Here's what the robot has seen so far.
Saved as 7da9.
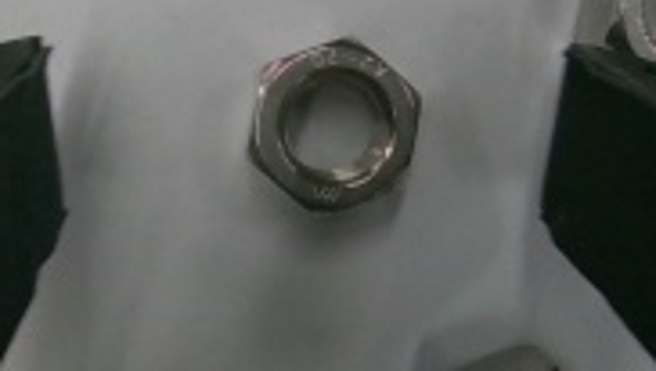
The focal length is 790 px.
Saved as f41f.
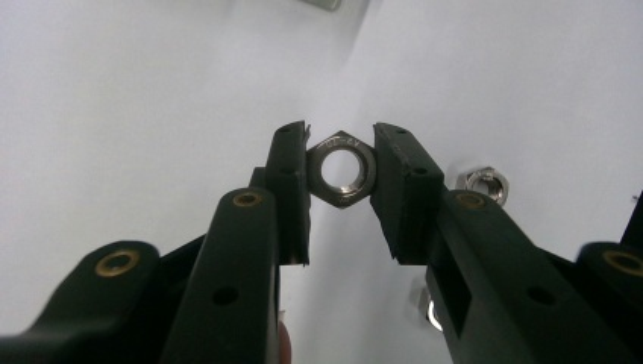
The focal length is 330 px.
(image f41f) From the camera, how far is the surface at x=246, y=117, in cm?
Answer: 17.0 centimeters
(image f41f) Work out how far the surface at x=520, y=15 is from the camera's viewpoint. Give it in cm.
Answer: 16.7 centimeters
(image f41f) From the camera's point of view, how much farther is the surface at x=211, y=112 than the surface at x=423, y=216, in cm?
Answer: 8.4 centimeters
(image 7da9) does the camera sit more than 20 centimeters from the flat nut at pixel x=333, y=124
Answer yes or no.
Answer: No
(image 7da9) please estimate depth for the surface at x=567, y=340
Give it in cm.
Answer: 11.9 centimeters
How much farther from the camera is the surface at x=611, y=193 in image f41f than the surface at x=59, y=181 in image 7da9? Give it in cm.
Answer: 6.8 centimeters
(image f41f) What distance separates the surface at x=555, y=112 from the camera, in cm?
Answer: 16.7 centimeters
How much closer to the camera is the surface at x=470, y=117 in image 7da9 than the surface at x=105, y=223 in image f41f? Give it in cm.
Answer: 5.7 centimeters
